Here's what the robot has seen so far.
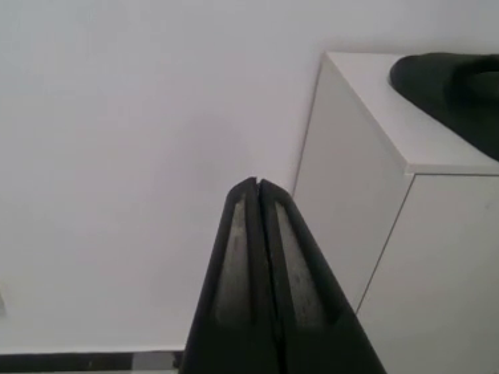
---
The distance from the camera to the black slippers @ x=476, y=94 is thirty-nine centimetres.
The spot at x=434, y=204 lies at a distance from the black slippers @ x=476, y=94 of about eleven centimetres.
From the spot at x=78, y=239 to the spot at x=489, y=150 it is fifty-five centimetres.
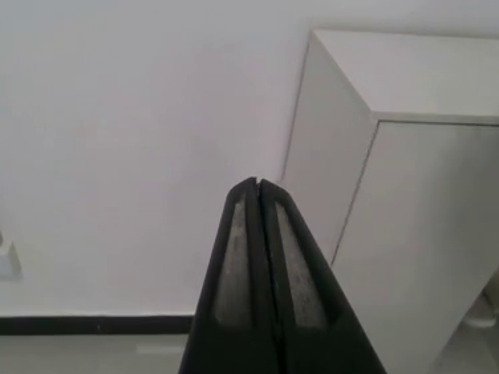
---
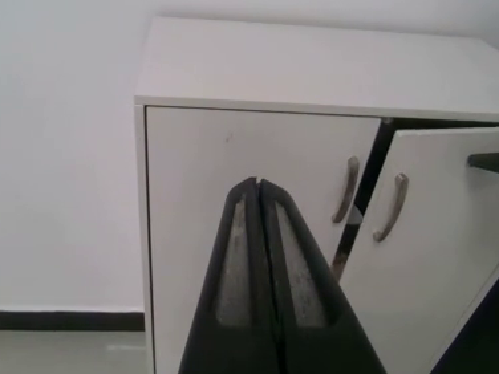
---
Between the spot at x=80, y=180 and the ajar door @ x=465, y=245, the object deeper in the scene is the spot at x=80, y=180.
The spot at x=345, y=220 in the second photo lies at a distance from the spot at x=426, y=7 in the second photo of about thirty-four centimetres.
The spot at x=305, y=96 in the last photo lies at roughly forty-one centimetres from the camera.
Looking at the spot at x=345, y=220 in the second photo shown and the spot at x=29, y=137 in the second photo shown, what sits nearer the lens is the spot at x=345, y=220 in the second photo shown.
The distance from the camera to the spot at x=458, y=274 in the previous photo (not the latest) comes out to fifty-six centimetres.
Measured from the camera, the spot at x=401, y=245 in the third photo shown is fifty-two centimetres away.
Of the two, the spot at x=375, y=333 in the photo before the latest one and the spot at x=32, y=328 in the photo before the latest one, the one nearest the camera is the spot at x=375, y=333 in the photo before the latest one.
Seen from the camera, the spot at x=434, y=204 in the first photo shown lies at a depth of thirty-five centimetres.
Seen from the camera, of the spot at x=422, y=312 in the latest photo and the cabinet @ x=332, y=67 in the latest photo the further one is the spot at x=422, y=312 in the latest photo.
